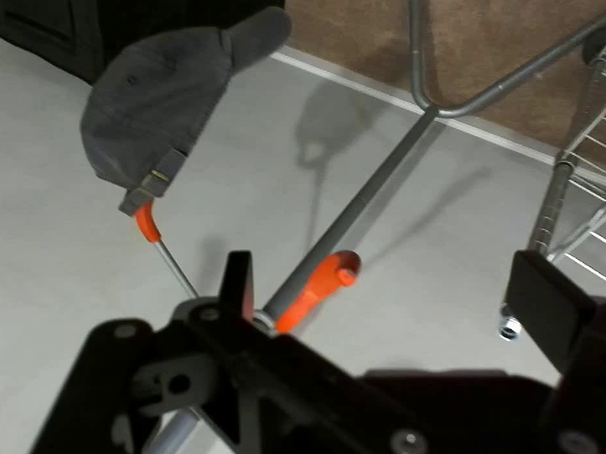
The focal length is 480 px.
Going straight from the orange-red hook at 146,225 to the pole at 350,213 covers 418 millimetres.
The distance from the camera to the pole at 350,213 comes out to 812 millimetres.
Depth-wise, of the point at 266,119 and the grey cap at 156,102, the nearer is the grey cap at 156,102.
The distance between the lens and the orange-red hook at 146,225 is 468 millimetres.
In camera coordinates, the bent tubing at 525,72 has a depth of 1086 millimetres.
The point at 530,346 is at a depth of 846 millimetres.
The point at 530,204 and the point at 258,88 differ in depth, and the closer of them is the point at 530,204.
